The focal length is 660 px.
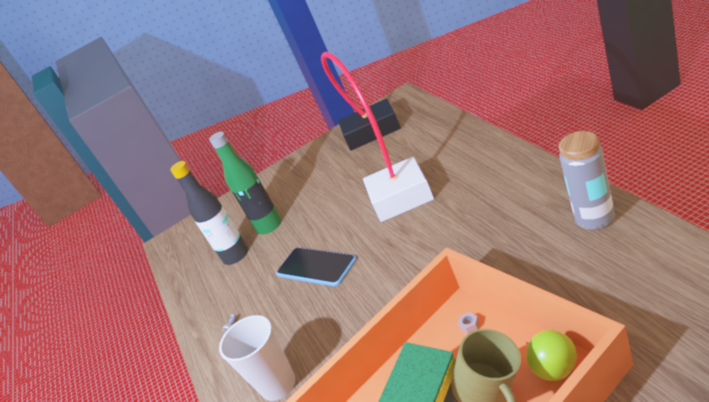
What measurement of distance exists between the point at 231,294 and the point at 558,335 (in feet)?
2.127

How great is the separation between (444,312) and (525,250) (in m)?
0.168

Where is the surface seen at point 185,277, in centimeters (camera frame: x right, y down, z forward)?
(-34.8, 15.7, 135.4)

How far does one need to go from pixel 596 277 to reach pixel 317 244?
0.528 meters

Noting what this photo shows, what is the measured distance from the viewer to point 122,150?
6.996ft

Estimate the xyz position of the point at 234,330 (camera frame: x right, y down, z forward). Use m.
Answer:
(-0.181, 0.195, 0.994)

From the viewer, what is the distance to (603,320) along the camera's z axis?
0.801m

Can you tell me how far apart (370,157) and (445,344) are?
581mm

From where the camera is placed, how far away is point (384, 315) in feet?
3.109

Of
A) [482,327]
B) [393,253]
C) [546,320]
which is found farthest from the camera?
[393,253]

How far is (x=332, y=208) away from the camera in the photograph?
134.6 cm

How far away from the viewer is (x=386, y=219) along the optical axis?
4.088 ft

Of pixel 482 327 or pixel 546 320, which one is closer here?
pixel 546 320

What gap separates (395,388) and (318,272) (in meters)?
0.385

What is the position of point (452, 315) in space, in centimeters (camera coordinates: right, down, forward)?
(14.9, 17.3, 99.7)

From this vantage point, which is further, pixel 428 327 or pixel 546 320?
pixel 428 327

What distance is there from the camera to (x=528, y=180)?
3.876ft

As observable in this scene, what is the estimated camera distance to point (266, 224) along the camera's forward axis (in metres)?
1.351

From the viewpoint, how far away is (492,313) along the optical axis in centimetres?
97.1

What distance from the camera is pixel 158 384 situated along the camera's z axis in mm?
2302

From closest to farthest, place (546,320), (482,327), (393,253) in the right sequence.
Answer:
(546,320), (482,327), (393,253)

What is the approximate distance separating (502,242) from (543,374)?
0.302 metres
